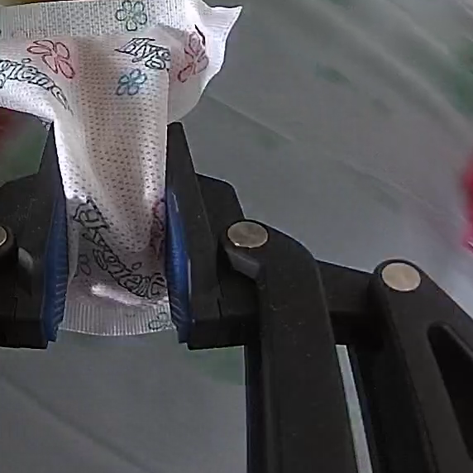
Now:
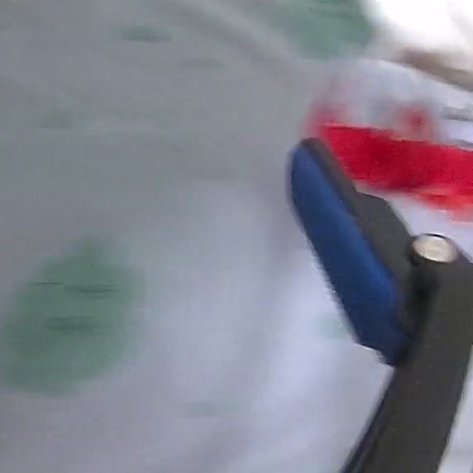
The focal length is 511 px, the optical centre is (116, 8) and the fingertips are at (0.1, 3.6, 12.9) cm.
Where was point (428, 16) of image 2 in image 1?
out of view
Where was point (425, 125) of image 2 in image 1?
out of view
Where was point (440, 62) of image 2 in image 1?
out of view
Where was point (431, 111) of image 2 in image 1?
out of view
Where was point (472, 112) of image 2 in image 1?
out of view
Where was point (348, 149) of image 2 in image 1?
out of view
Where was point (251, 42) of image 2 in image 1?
[422, 94]
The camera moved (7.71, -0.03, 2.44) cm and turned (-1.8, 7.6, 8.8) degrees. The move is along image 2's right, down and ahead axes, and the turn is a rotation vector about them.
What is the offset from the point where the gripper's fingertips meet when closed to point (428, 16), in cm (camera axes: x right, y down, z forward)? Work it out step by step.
Match in image 1: out of view, so can't triangulate
Estimated depth ≈ 21.2 cm
Right of the camera ≈ 15.0 cm
Down from the camera ≈ 0.4 cm
From the fingertips = (right, down, depth) − fingertips = (15.0, 0.4, 21.2) − (0.1, 3.6, 12.9) = (14.9, -3.2, 8.3) cm
Between the fingers? no
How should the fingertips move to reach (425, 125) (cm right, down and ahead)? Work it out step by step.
Match in image 1: out of view, so can't triangulate
Estimated depth ≈ 18.2 cm
Right of the camera ≈ 13.0 cm
Down from the camera ≈ 4.9 cm
From the fingertips = (right, down, depth) − fingertips = (13.0, 4.9, 18.2) − (0.1, 3.6, 12.9) = (12.9, 1.3, 5.3) cm
Between the fingers? no
